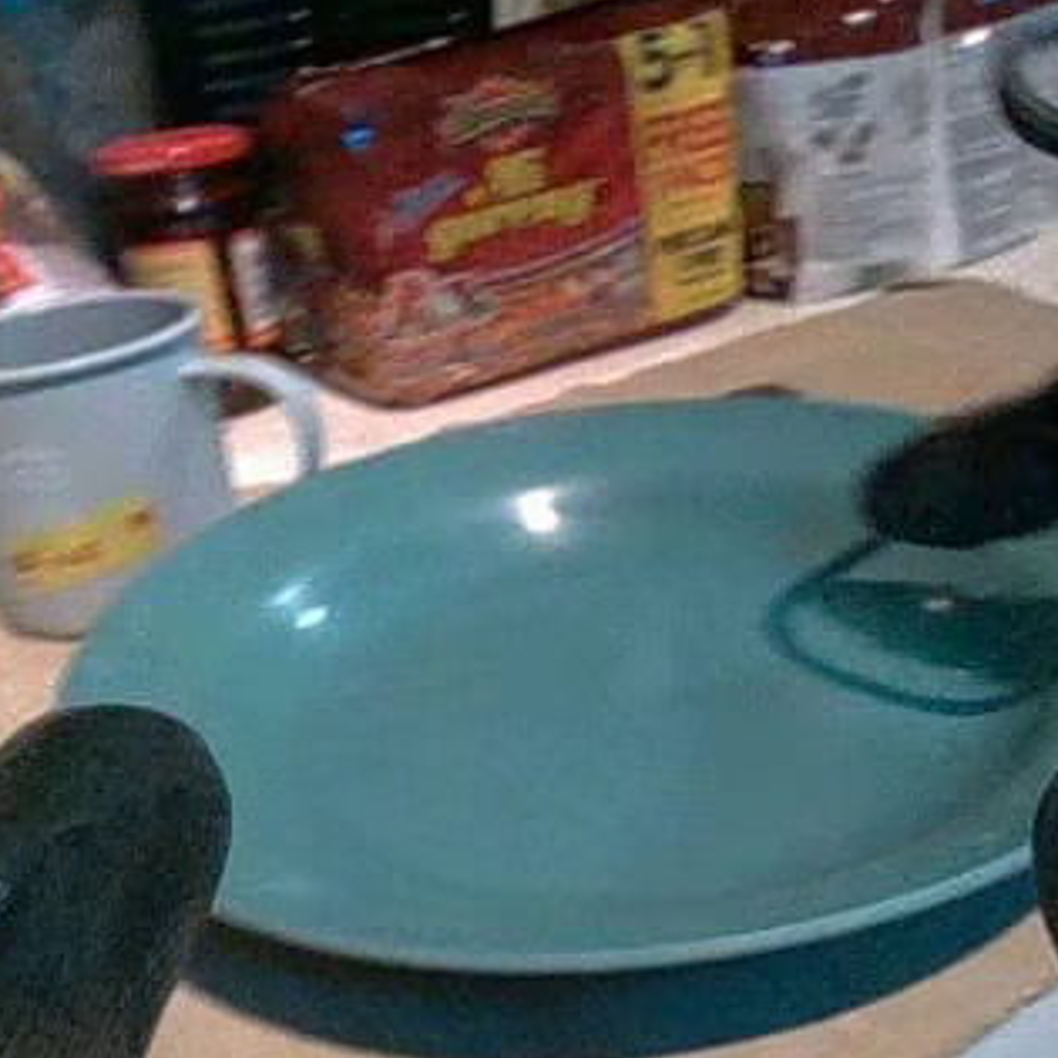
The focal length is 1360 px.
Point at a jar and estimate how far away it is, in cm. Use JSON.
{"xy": [183, 196], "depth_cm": 52.0}
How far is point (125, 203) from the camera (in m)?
0.52
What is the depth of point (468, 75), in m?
0.50
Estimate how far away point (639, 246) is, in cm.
54.9
